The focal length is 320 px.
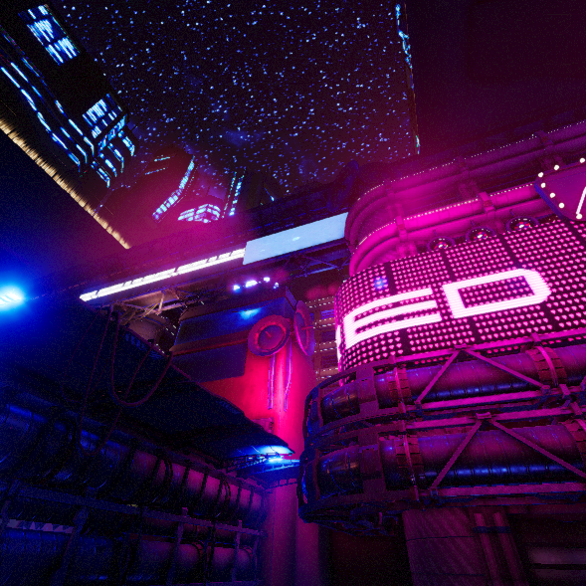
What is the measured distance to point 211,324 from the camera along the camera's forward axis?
34526 millimetres

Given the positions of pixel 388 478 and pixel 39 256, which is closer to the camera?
pixel 388 478

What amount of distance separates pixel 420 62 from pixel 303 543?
6037 centimetres

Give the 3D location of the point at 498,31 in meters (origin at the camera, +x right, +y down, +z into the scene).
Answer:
(25.34, -32.18, 37.99)

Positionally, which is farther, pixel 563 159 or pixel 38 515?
pixel 563 159

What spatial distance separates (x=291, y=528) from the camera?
881 inches

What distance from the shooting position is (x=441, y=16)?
40062mm

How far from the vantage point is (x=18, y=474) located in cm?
929

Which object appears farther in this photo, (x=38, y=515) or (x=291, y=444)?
(x=291, y=444)

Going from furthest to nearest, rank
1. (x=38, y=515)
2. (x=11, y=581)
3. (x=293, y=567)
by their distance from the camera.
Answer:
(x=293, y=567) > (x=38, y=515) > (x=11, y=581)

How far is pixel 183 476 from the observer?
14.8 metres

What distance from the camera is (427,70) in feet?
151

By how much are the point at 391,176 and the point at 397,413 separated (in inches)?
822

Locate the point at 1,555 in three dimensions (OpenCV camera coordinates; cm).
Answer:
(-752, 678, 851)

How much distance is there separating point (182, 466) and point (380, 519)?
38.9 feet

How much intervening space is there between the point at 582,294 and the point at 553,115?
25.7 meters

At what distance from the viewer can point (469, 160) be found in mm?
21822

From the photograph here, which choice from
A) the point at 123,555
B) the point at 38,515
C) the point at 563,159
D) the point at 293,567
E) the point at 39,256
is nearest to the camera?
the point at 38,515

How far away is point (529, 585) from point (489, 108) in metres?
57.5

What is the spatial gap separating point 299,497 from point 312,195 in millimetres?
29515

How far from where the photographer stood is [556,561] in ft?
33.7

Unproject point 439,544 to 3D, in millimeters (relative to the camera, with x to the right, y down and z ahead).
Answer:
(5361, 9191, 11743)

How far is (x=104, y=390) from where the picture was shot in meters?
10.5
